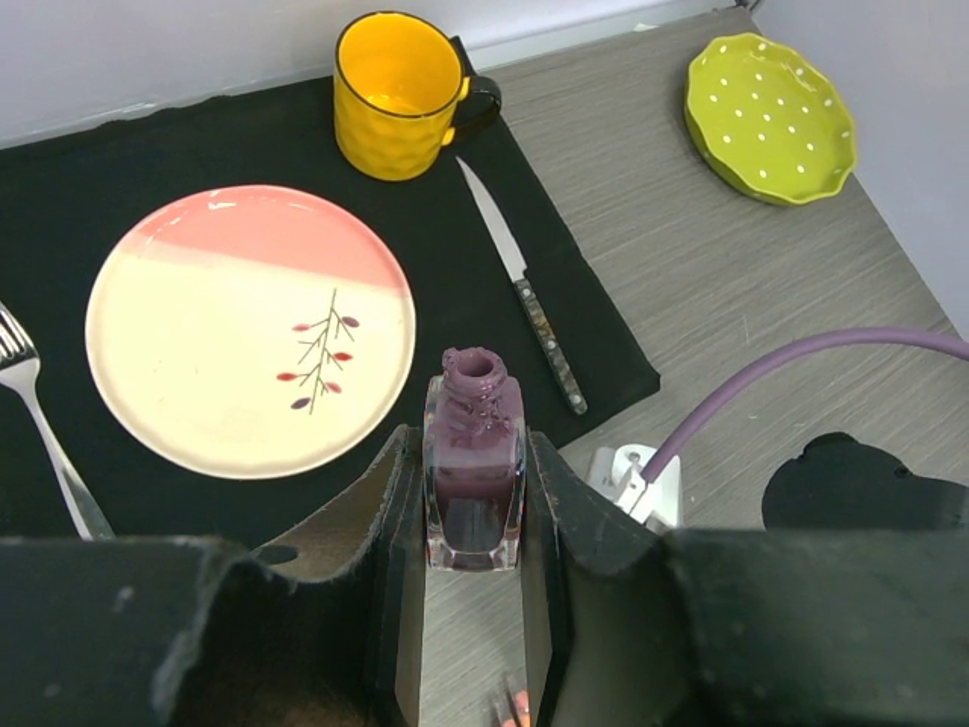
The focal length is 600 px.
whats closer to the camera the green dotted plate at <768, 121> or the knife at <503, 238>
The knife sits closer.

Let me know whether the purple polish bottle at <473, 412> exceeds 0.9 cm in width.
yes

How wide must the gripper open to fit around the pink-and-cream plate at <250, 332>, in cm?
20.8 cm

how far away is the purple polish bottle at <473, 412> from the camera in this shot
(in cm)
Its depth is about 11.9 cm.

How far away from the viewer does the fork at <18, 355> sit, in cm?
35.9 cm.

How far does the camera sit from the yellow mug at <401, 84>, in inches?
I'd say 18.1 in.

